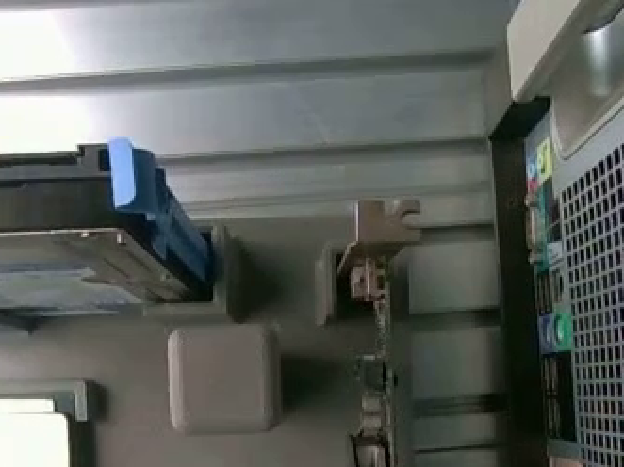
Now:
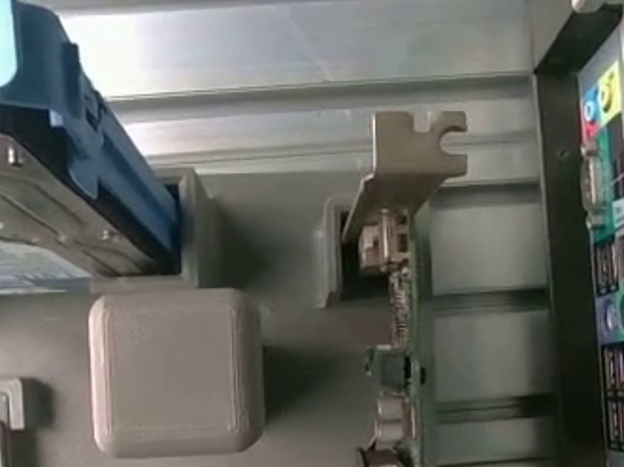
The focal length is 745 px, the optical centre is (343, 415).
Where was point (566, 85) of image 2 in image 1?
[516, 147]
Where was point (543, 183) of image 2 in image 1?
[496, 227]
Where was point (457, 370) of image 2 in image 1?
[431, 374]
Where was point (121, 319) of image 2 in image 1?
[189, 345]
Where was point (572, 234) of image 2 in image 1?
[519, 267]
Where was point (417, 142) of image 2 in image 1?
[386, 221]
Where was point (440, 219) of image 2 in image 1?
[417, 254]
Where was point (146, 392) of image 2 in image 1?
[206, 392]
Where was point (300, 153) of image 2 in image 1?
[305, 200]
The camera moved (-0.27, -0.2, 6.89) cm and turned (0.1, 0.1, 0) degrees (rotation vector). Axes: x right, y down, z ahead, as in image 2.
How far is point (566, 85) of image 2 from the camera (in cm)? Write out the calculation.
In image 1: (516, 147)
Lens distortion: small
With the camera's turn undone = (516, 147) rotated by (-0.1, -0.1, 0) degrees = (515, 149)
Parallax in y = 149 - 85 = 64 px
Pixels from centre = 149 - 415 = -266 px
Depth = (focal length · move down - pixels from centre · move ahead) / parallax = (745 · (-0.2) - (-266) · 6.89) / 64 = (-149 - (-1832.74)) / 64 = 1683.74 / 64 = 26.3 cm
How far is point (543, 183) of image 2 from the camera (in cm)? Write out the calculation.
In image 1: (496, 227)
Lens distortion: small
With the camera's turn undone = (496, 227) rotated by (-0.1, -0.1, 0) degrees = (495, 228)
Parallax in x = 495 - 543 = -48 px
Pixels from centre = 495 - 343 = 152 px
Depth = (focal length · move right - pixels from centre · move ahead) / parallax = (745 · (-0.27) - 152 · 6.89) / (-48) = (-201.15 - 1047.28) / (-48) = -1248.43 / (-48) = 26.0 cm
